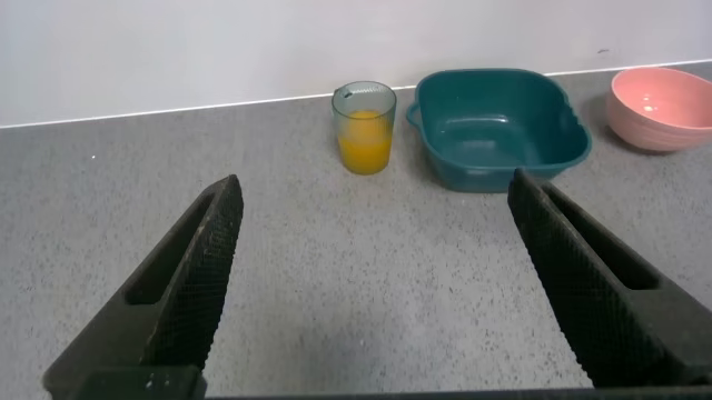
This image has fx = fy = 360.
<question>Tell me if the cup would slide into a 10 cm opening without touching the sides. Answer yes or no.</question>
<answer>Yes</answer>
<question>How long do you think the cup is (centimeters)?</question>
<answer>12.7 cm</answer>
